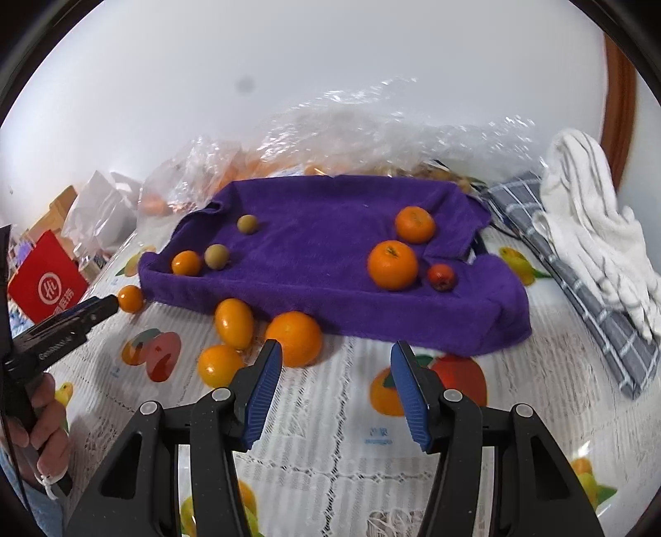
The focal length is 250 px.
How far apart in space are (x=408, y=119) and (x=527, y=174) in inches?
7.77

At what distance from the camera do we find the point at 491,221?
0.284 m

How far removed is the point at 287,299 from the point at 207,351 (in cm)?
7.1

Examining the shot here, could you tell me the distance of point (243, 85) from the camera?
1.062 feet

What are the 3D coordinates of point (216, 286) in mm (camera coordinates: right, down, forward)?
(-97, 4, 193)

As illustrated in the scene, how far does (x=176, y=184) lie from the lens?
350 mm

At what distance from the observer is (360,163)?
32.0 centimetres

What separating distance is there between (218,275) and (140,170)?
0.510 m

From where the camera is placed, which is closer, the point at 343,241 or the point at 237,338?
the point at 237,338

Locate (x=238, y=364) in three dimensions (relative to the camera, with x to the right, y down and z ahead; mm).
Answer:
(-67, 57, 159)

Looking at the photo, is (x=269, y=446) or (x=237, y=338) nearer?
(x=269, y=446)

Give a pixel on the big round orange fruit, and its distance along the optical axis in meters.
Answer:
[294,339], 0.163 meters

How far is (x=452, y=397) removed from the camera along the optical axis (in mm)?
73

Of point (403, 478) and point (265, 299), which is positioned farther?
point (265, 299)

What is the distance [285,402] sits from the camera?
158mm

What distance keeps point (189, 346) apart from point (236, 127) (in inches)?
15.59

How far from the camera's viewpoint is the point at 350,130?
33.7 cm

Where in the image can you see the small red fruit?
(441, 277)

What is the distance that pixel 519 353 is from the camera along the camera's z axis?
0.158m
